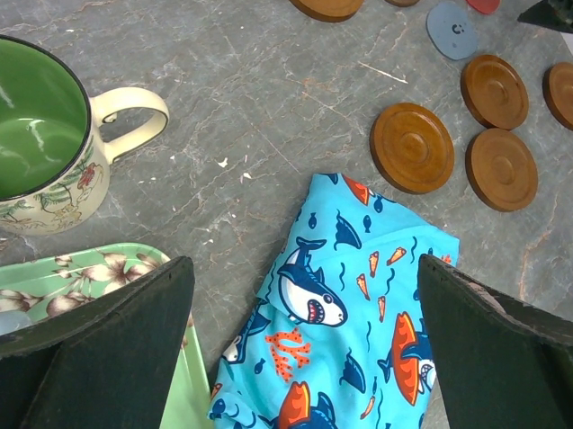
<question>Which side should I shove the brown coaster located at x=412, y=145 from, right or left, so it slides out of the frame across the more distant side edge?</question>
<answer>right</answer>
<question>Measuring sideways from the glossy green-lined floral ceramic mug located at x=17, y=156, which edge of the frame, right or left, could a ruler reach only in the longest distance?</question>
<answer>right</answer>
<question>If the gripper's shell got scuffed by the glossy green-lined floral ceramic mug, which side, left or right in the camera's view, would the scuff least likely be on?</question>
<answer>right</answer>
<question>Is the claim 'the brown coaster located at x=412, y=145 is not on the right side of the photo' correct?</question>
<answer>no</answer>
